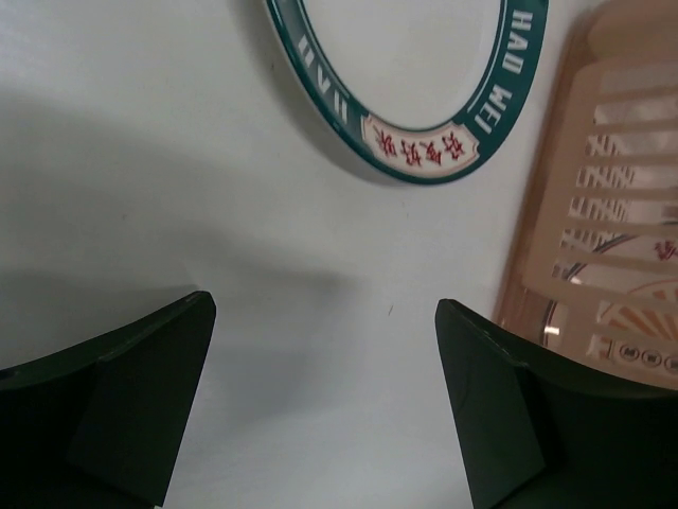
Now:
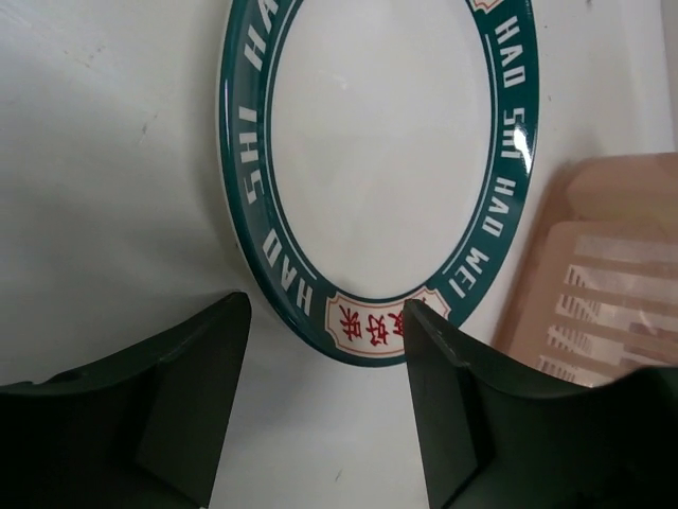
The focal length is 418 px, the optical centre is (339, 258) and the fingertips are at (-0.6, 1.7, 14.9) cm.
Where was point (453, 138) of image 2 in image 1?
out of view
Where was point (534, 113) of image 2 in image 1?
out of view
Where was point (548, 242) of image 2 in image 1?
[571, 93]
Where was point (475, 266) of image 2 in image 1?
[498, 103]
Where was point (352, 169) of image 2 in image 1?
out of view
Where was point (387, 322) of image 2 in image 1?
[419, 149]
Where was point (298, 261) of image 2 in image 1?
[330, 74]
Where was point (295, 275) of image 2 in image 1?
[329, 85]
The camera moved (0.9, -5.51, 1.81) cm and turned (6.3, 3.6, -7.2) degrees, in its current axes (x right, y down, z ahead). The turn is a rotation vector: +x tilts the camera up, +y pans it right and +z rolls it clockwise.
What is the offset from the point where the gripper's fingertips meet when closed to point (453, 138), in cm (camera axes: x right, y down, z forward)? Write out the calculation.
Same point in image 1: out of view, so can't triangulate
Depth by eye ≈ 22.1 cm
Right of the camera = (x - centre x) * depth / focal length = (453 - 339) * 22.1 / 418 = 6.0 cm
Down from the camera = (y - centre y) * depth / focal length = (138 - 258) * 22.1 / 418 = -6.3 cm
Offset = (right, down, depth) - fingertips = (6.0, -6.3, 22.1) - (-0.6, 1.7, 14.9) = (6.6, -8.0, 7.2) cm
Would the fingertips close on that exact spot? no
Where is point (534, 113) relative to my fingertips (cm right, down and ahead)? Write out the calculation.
Same point in image 1: out of view, so can't triangulate
Depth by eye ≈ 23.3 cm
Right of the camera = (x - centre x) * depth / focal length = (534 - 339) * 23.3 / 418 = 10.9 cm
Down from the camera = (y - centre y) * depth / focal length = (113 - 258) * 23.3 / 418 = -8.1 cm
Offset = (right, down, depth) - fingertips = (10.9, -8.1, 23.3) - (-0.6, 1.7, 14.9) = (11.5, -9.8, 8.4) cm
Would the fingertips close on that exact spot? no
